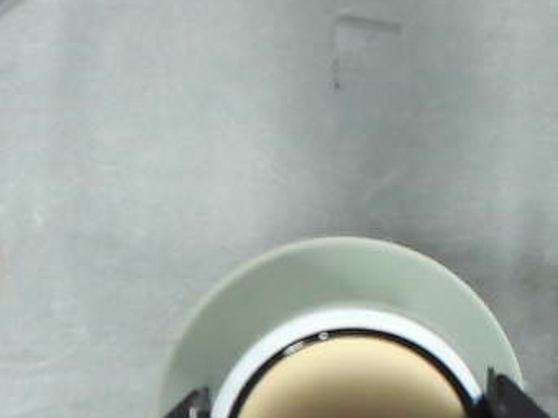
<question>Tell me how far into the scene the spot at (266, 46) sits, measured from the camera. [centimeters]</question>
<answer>38.5 centimeters</answer>
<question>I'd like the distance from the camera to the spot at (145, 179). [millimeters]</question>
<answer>382 millimeters</answer>
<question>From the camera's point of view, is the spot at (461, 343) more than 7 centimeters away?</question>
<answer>yes</answer>
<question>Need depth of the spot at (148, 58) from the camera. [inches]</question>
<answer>15.2 inches</answer>
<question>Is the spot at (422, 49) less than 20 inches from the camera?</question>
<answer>yes</answer>
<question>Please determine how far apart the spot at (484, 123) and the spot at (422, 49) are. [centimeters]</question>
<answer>5.0 centimeters</answer>
